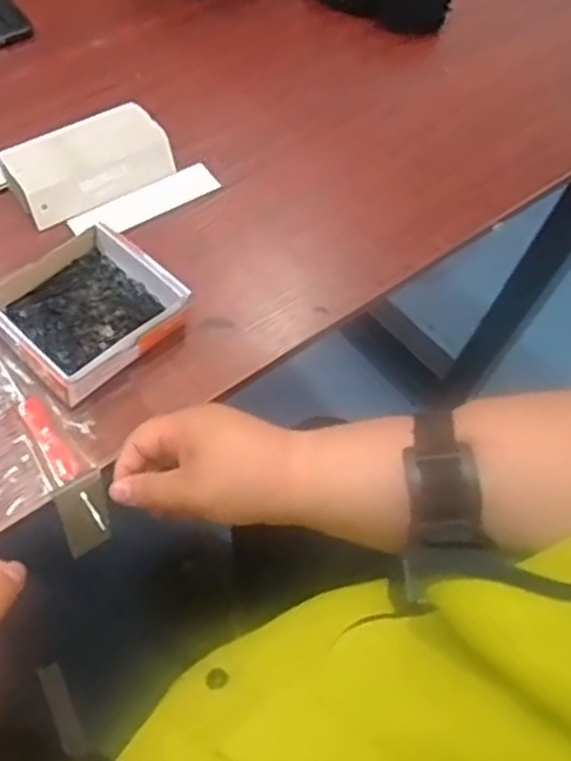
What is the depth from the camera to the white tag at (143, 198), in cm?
62.2
